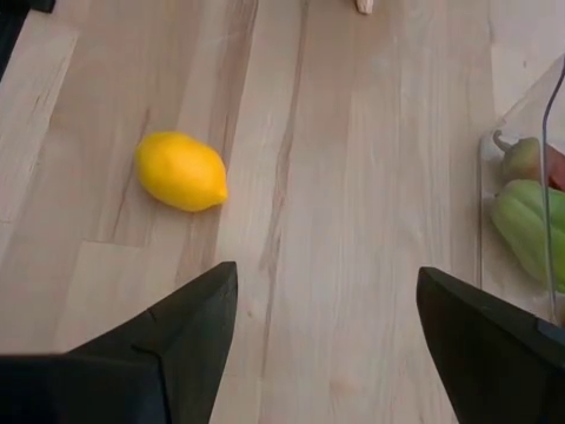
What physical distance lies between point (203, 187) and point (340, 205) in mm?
112

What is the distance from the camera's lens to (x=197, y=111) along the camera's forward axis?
1.034 ft

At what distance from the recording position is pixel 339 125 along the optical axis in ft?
1.07

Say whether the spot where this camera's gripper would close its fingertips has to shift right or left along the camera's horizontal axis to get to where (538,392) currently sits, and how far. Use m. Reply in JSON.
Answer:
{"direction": "right", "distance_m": 0.028}

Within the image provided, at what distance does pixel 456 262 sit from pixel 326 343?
0.13 meters

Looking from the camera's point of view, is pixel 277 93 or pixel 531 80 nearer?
pixel 277 93

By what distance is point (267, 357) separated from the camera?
26.8 cm

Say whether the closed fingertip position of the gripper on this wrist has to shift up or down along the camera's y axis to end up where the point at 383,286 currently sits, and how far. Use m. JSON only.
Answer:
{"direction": "down", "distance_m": 0.039}

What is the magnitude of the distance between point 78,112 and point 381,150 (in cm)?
24.8

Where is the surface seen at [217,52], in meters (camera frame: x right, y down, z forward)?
(-0.056, -0.138, 0.333)

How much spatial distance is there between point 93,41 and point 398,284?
0.32 metres

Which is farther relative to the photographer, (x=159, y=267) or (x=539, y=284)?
(x=539, y=284)

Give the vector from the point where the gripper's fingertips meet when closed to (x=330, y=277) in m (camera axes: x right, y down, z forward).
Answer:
(0.022, 0.030, 0.181)

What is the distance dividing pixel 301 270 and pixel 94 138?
0.19m

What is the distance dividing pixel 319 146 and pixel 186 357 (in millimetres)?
269

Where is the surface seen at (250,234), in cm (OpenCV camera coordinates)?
(-2.4, 1.7, 29.1)

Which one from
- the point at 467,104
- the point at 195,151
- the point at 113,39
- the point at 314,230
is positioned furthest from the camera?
the point at 467,104

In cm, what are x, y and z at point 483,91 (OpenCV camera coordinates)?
(19.3, -11.6, 35.9)

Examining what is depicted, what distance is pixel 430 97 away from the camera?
34.8 cm

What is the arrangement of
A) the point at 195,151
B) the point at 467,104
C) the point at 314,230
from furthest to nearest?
the point at 467,104 > the point at 314,230 > the point at 195,151

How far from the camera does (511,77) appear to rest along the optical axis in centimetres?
36.9

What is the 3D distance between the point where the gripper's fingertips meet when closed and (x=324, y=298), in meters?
0.18

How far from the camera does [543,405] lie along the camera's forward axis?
6.0 centimetres

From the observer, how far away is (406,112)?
13.41 inches

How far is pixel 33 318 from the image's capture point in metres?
0.26

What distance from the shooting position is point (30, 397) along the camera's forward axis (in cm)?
3.6

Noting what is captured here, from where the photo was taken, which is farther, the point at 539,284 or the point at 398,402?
the point at 539,284
